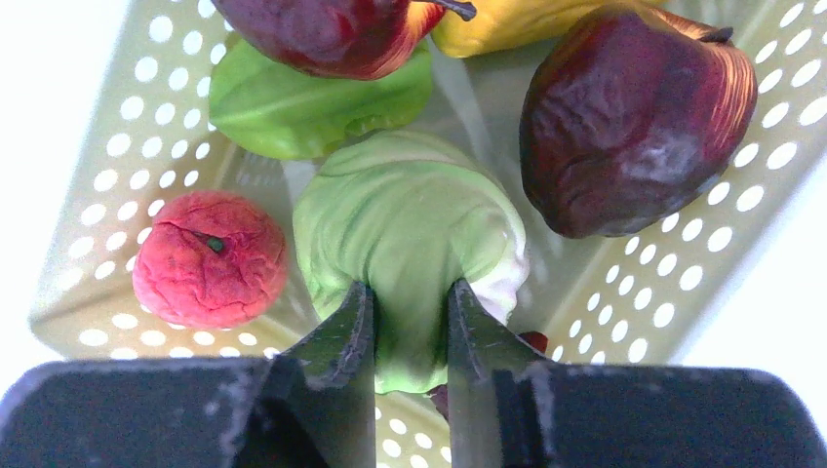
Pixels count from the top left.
Question: Would the test x < width / 2 evaluate to true for the pale yellow basket at (618, 292)?
Answer: no

Question: Could the gripper sweep through the whole left half of the photo and hit the red fruit at (211, 262)?
Answer: yes

Question: Panning which way, left or right, would bring the red fruit at (211, 262) through the centre of the view before it exits?
Answer: left

